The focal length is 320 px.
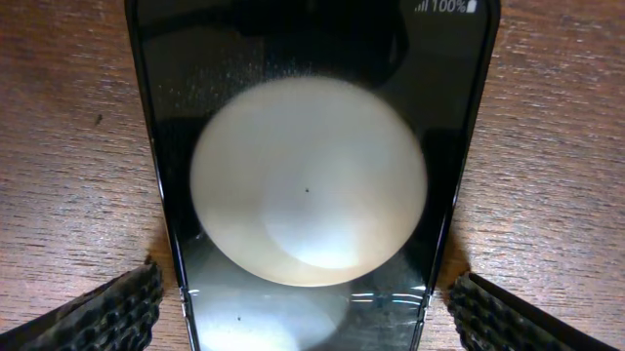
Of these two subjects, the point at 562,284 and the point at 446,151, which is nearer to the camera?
the point at 446,151

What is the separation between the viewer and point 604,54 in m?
0.070

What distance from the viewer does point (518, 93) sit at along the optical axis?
0.074 metres

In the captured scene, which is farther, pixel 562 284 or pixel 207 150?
pixel 562 284

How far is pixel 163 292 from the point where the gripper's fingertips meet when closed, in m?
0.047

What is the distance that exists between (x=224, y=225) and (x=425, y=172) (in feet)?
0.169

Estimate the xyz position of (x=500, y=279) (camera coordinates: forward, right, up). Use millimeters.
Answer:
(96, 57, -32)

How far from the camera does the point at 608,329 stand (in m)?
0.105

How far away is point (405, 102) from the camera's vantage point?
0.070 metres

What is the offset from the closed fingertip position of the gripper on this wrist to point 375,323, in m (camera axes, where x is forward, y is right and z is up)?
(0.000, 0.020, -0.011)

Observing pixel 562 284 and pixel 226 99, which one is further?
pixel 562 284

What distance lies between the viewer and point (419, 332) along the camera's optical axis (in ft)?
0.323

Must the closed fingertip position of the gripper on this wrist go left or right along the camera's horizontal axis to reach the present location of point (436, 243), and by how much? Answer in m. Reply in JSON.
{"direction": "right", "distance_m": 0.034}

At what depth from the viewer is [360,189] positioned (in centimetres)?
7.6

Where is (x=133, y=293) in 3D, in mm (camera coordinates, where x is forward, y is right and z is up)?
(82, -47, -31)

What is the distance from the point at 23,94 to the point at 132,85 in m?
0.027

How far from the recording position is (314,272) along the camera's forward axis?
8.6 centimetres

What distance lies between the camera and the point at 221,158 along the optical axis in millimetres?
74

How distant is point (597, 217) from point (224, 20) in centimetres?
10.9

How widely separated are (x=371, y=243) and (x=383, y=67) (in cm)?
4.3

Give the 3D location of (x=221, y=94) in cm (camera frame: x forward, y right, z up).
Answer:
(6.9, -2.0, 1.8)

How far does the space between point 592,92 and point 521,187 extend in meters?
0.027

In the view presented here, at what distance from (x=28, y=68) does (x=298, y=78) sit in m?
0.063

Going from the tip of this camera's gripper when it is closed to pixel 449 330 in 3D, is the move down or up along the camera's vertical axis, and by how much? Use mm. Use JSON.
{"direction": "down", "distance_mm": 18}

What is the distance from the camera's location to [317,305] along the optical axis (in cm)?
9.2
